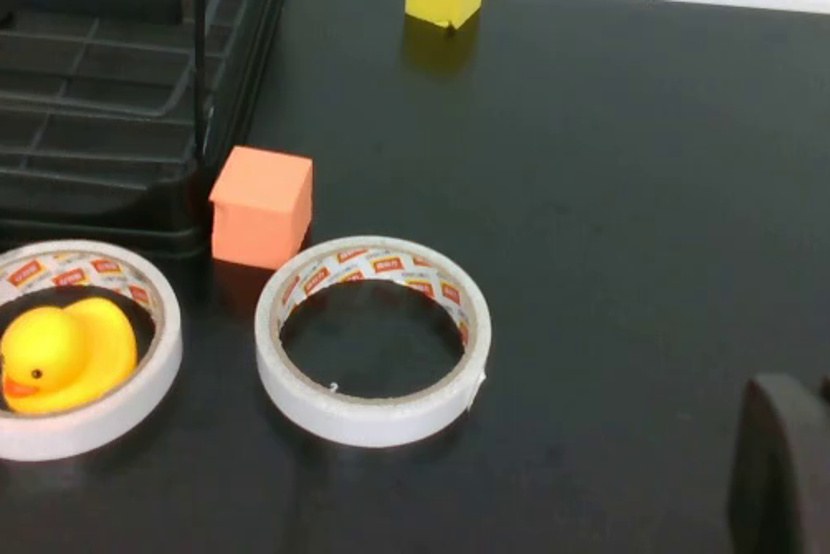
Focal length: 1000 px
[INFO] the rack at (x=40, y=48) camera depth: 52.8 cm
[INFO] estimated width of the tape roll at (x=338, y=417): 9.2 cm
